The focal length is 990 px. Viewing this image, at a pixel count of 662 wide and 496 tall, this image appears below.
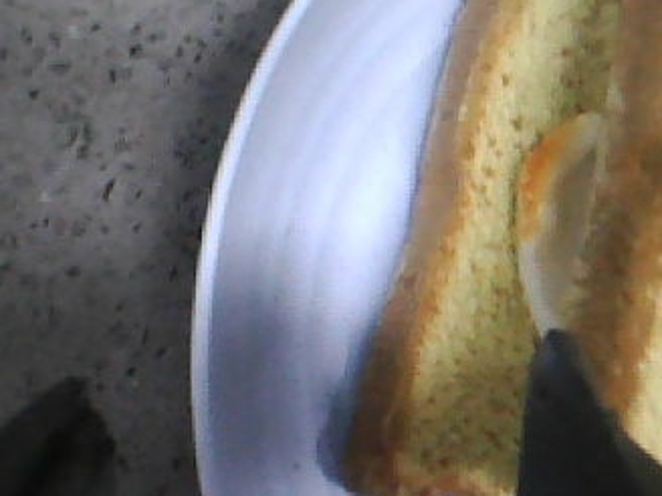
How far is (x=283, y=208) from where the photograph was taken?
0.18 meters

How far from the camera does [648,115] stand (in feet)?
0.55

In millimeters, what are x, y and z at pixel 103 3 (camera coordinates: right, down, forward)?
(-44, -47, 190)

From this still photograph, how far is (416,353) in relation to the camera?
0.605ft

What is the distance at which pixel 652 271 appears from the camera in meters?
0.16

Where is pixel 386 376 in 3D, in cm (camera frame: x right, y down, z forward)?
(1.1, 2.4, 18.9)

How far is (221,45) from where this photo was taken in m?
0.20

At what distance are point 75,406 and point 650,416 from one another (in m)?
0.09

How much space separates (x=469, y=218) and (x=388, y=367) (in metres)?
0.03

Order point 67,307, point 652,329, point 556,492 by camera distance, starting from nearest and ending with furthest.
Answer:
point 556,492
point 652,329
point 67,307

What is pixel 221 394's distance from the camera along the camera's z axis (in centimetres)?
16.8

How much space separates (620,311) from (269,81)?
6.9 cm

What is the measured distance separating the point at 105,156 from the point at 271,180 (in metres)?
0.04

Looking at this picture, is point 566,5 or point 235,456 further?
point 566,5

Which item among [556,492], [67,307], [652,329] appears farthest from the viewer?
[67,307]

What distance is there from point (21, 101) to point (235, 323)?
2.27 inches

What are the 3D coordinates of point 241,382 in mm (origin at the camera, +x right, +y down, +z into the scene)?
(-16, 24, 176)

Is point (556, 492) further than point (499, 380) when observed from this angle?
No

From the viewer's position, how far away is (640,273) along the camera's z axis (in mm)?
156

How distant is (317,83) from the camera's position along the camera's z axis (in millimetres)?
180

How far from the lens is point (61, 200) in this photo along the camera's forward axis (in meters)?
0.18

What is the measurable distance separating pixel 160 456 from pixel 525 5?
114 mm

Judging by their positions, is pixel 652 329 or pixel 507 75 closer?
pixel 652 329
